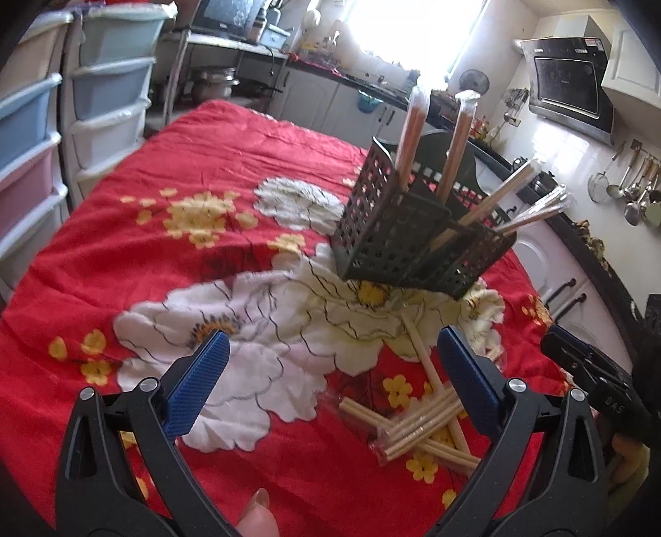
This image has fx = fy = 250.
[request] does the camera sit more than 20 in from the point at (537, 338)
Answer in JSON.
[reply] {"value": false}
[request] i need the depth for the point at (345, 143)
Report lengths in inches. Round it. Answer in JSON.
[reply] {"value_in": 23}
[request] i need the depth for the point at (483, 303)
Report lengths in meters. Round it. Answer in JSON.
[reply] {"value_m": 0.30}
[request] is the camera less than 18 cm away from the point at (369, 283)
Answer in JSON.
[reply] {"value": false}
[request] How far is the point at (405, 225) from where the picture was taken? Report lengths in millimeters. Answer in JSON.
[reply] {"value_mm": 203}
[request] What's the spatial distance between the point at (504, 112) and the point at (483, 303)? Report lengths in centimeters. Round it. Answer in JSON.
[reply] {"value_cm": 235}
